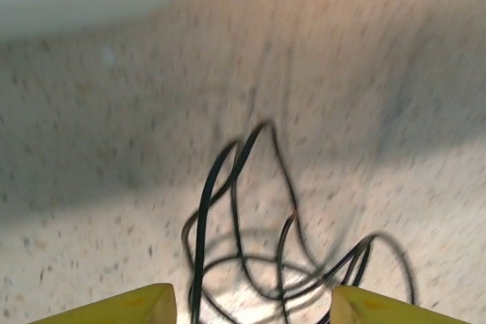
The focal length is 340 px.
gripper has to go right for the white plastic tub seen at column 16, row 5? no
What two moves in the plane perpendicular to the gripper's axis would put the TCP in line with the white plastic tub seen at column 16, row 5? 8 centimeters to the left, then 7 centimeters up
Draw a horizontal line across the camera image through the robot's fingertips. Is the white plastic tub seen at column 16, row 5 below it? no
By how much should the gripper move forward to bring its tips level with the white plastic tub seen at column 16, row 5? 6 centimeters
